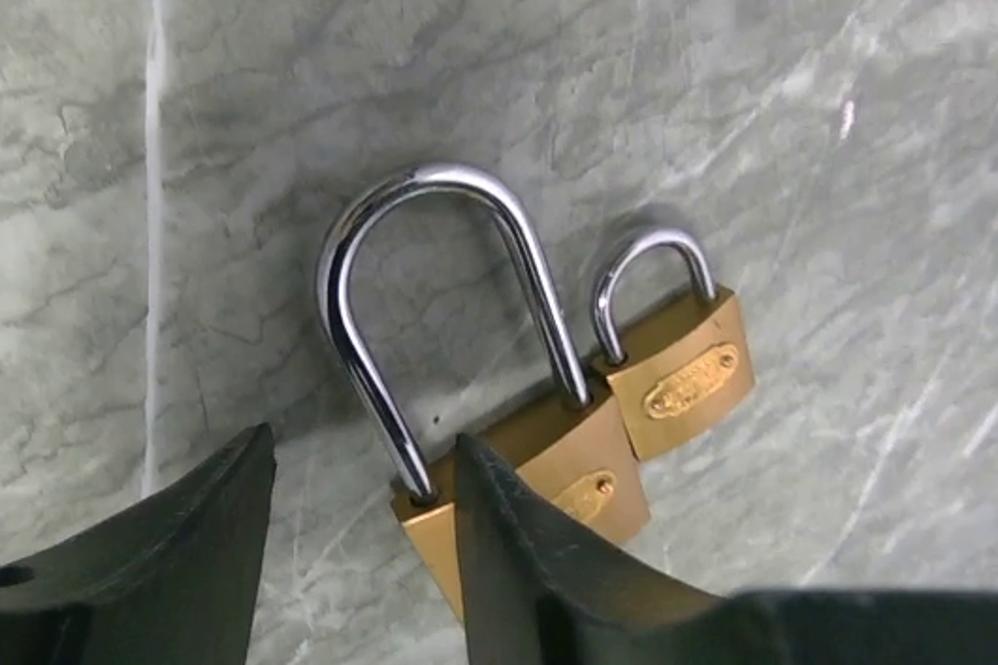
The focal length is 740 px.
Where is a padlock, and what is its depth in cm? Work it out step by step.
Location: (678, 372)
Edge pixels: (594, 367), (737, 299)
Size in pixels = √((737 - 594)² + (367 - 299)²) = 158 px
Real size ≈ 3.7 cm
Distance = focal length · real size / size in pixels = 740 · 3.7 / 158 = 17.3 cm
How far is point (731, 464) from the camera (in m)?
0.214
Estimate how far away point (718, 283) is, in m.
0.180
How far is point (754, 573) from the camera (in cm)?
24.4
